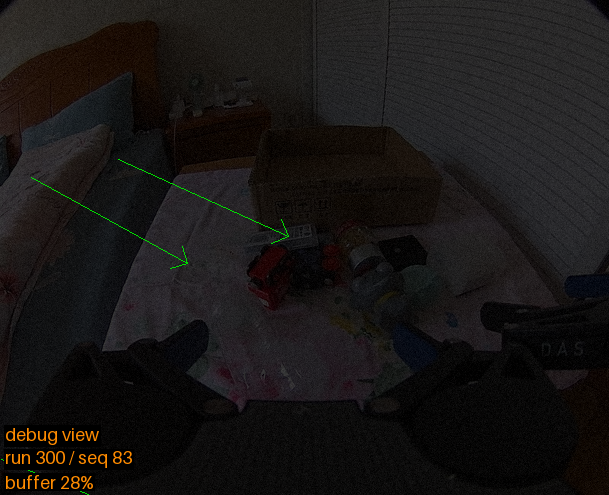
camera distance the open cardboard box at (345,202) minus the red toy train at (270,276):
0.086 m.
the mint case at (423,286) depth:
0.273 m.
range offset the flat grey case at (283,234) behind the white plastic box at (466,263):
0.068 m.
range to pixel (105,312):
0.403 m.
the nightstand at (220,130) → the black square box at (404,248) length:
1.062 m.
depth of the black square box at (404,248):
0.338 m.
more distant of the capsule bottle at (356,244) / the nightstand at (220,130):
The nightstand.
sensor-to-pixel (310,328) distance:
0.269 m.
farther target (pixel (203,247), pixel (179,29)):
Pixel (179,29).
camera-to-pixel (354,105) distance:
1.065 m.
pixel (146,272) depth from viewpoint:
0.332 m.
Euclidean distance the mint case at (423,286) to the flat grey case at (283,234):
0.172 m.
